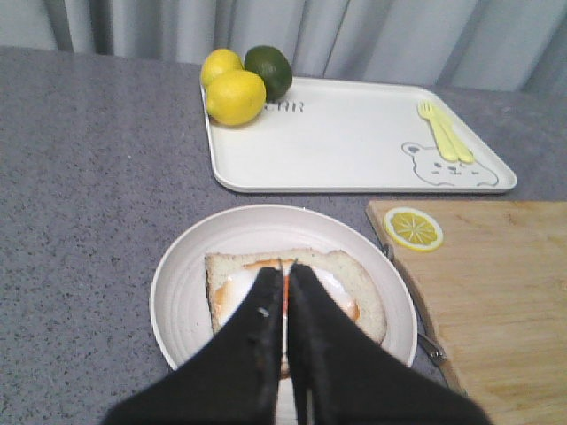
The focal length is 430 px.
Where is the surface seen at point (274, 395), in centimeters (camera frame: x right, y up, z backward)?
(-0.2, -3.2, -6.9)

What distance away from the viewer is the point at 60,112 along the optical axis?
1.656 feet

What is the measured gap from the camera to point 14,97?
20.10 inches

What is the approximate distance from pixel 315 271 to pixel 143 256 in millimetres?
144

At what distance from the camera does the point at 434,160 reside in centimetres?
56.3

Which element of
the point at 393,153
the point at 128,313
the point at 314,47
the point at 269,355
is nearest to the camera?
the point at 269,355

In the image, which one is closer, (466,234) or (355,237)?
(355,237)

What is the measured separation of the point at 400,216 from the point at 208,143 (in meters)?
0.231

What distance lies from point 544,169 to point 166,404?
0.659 m

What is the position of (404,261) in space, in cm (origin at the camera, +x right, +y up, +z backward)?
(10.8, -6.2, -39.1)

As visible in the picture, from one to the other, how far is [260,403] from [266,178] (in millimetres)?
413

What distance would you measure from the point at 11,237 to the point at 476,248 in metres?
0.414

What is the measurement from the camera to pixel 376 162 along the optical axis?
537 millimetres

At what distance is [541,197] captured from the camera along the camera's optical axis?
0.545 metres

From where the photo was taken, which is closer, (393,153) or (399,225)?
(399,225)

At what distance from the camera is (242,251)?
1.242 ft

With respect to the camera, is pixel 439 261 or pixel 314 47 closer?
pixel 439 261

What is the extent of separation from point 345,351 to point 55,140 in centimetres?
46.9

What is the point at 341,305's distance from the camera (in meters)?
0.332

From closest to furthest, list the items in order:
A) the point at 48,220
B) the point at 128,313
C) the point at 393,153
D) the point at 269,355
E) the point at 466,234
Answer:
the point at 269,355 < the point at 128,313 < the point at 48,220 < the point at 466,234 < the point at 393,153

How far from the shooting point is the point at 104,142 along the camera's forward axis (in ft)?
1.557

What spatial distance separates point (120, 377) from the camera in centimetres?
28.5

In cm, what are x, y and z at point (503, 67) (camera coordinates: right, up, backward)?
(40.6, 23.2, -81.0)
